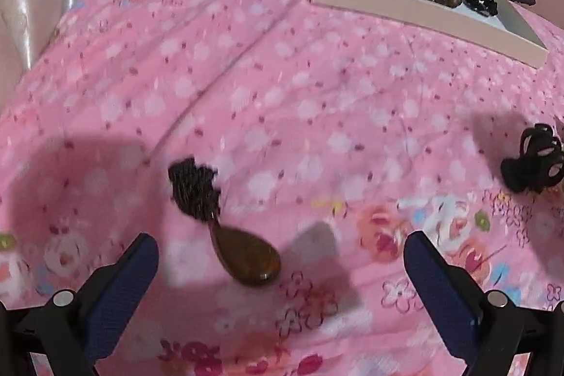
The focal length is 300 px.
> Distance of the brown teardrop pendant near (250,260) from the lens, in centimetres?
It's about 13.9 centimetres away.
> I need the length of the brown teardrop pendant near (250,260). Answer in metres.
close to 0.035 metres
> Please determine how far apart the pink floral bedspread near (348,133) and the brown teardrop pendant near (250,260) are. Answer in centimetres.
approx 10.2 centimetres
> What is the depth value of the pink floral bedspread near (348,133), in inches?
Close to 7.6 inches.
